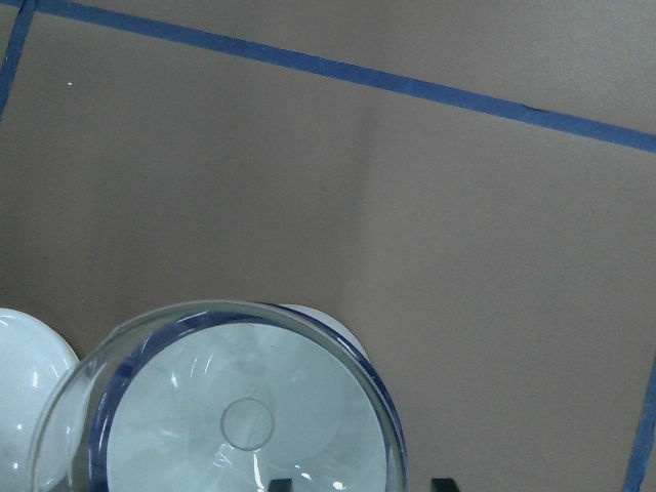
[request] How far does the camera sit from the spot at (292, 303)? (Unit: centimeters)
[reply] Approximately 26.5 cm.
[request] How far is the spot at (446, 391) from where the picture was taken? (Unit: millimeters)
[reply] 257 mm.
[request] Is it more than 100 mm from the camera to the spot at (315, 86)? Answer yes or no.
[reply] Yes.
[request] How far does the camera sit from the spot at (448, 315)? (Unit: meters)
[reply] Estimated at 0.259 m.
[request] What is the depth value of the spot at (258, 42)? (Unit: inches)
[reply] The spot at (258, 42) sits about 10.8 in away.
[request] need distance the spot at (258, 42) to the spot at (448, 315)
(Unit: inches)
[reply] 7.4 in or so.
